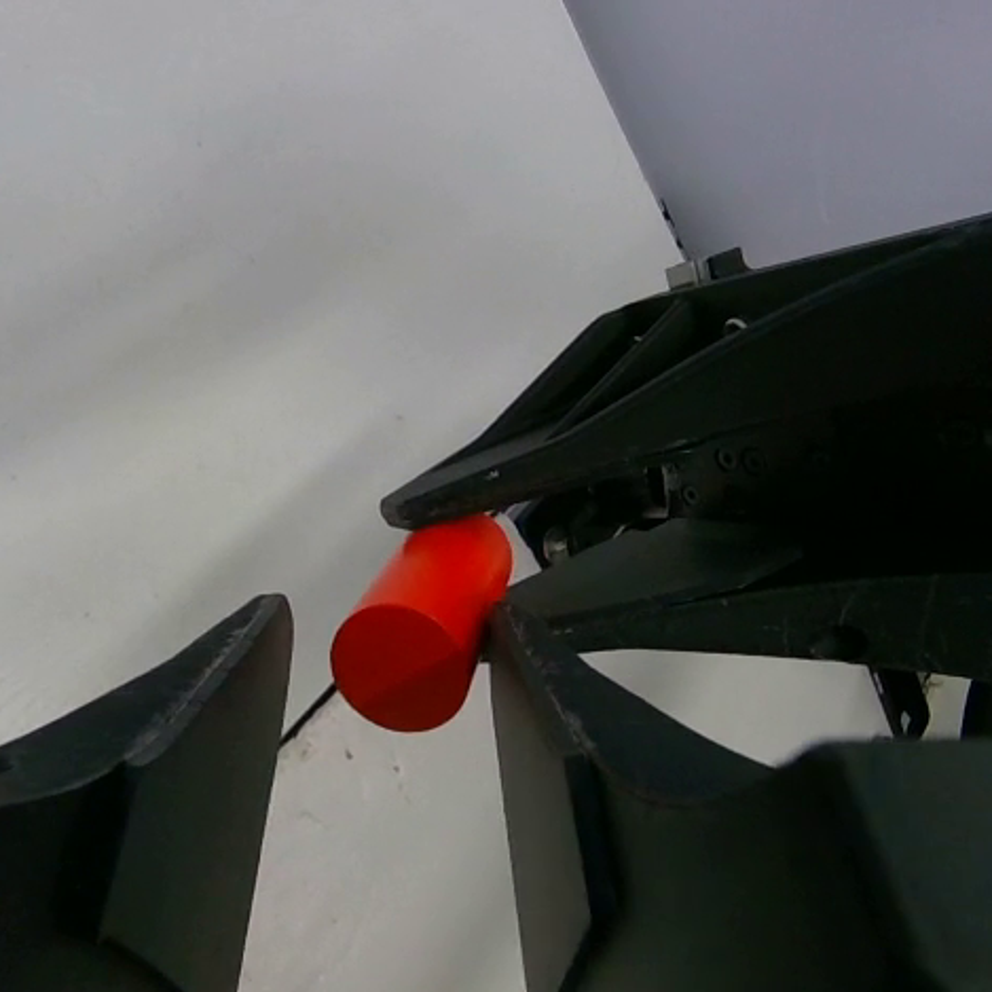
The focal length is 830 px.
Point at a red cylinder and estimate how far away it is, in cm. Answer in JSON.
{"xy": [419, 625], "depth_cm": 13.1}
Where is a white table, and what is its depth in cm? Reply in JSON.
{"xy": [70, 318], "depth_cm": 40.6}
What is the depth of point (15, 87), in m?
0.399
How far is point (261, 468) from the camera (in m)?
0.464
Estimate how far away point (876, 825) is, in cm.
3.2
